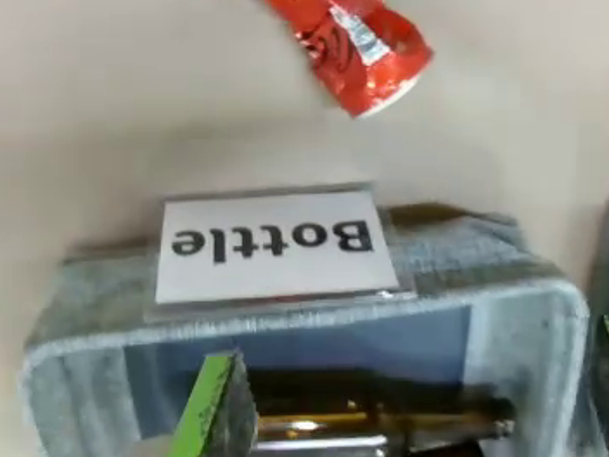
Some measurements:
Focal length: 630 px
- Camera-wise, pixel (594, 201) or pixel (52, 321), which is closer?
- pixel (52, 321)
- Camera-wise, pixel (237, 102) or pixel (563, 262), which is closer?
- pixel (237, 102)
- Range to pixel (82, 146)?
- roughly 31.7cm
- Judging from the image, how far is pixel (82, 146) from pixel (52, 321)?
- roughly 9.7cm
